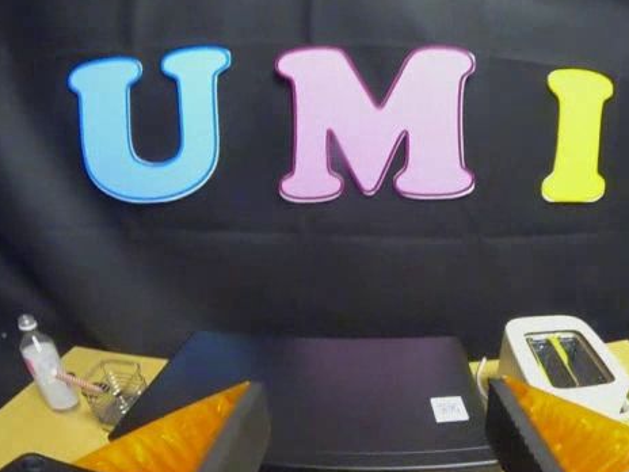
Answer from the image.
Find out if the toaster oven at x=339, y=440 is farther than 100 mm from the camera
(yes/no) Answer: Yes.
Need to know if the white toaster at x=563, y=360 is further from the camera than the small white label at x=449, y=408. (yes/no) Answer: Yes.
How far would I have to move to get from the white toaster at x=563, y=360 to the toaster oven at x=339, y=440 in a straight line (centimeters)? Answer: 31.1 cm.
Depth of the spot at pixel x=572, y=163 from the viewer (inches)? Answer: 30.5 in.
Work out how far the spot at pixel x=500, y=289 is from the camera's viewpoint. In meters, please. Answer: 0.843 m.
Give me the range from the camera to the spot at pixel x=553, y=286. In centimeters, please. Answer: 84.7 cm.
